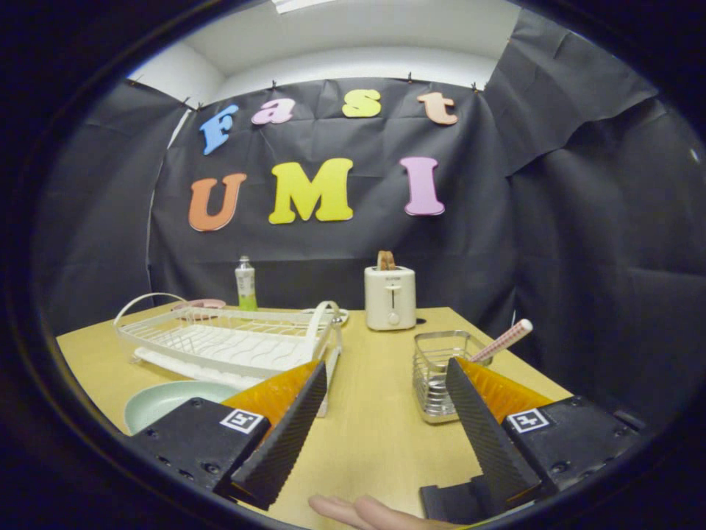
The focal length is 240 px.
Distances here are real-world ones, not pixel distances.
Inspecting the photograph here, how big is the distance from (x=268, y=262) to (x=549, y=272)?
1.043 m

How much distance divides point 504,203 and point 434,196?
32.4cm

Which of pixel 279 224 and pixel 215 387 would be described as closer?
pixel 215 387

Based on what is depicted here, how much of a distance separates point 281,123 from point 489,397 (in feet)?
4.181

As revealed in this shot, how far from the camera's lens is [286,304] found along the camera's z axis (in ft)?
2.931

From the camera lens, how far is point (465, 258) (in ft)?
2.849

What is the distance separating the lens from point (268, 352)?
398 mm

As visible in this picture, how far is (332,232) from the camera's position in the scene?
0.898 meters

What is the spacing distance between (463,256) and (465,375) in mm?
856

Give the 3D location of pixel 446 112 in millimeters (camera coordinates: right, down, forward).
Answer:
(431, -903, 895)

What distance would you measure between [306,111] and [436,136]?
652 mm

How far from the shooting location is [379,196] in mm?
892

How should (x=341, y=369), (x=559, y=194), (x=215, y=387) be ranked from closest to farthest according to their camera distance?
(x=215, y=387) < (x=341, y=369) < (x=559, y=194)

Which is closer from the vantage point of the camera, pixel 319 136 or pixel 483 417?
pixel 483 417

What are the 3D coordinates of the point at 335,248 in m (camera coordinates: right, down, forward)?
(-0.066, -0.071, 0.893)

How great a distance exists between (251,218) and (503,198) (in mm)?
1077

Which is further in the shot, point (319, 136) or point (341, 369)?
point (319, 136)

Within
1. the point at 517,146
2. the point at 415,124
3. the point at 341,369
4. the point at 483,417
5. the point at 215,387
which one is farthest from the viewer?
the point at 415,124

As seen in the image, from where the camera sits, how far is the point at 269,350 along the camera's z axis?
408 millimetres

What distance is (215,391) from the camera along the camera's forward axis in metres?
0.220

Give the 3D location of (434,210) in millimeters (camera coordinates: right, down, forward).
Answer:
(314, -245, 864)

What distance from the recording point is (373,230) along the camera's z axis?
88.7 cm

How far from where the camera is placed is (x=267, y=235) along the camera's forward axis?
2.969ft
